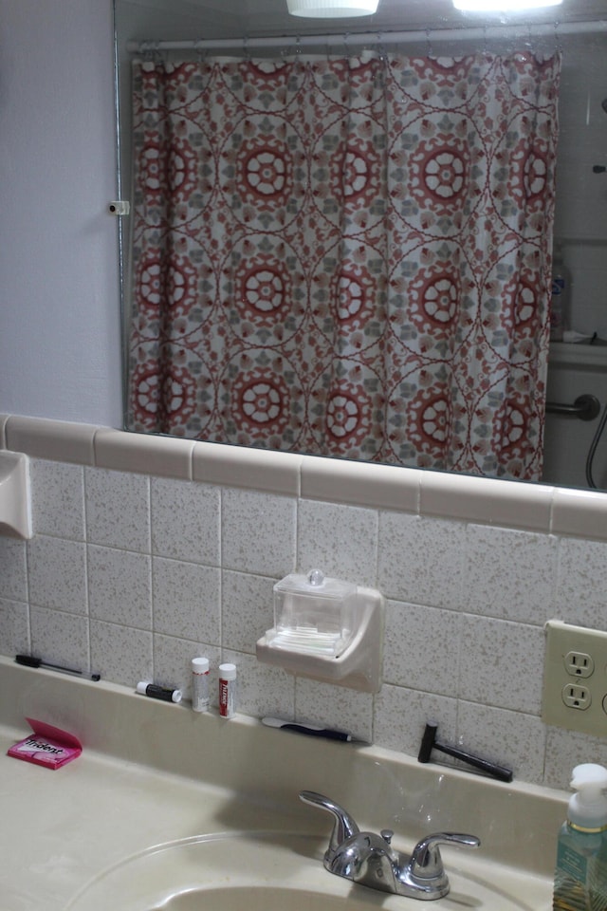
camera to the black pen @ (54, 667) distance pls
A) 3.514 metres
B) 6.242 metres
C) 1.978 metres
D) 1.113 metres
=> C
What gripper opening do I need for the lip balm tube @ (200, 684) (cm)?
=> 2.0 centimetres
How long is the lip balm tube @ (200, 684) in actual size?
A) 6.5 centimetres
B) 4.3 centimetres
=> A
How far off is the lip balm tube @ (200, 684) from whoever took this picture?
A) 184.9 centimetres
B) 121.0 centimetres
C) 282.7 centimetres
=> A
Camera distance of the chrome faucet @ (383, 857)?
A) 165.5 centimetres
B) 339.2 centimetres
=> A
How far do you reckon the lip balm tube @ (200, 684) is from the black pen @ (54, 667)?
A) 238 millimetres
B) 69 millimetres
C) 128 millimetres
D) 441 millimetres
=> A
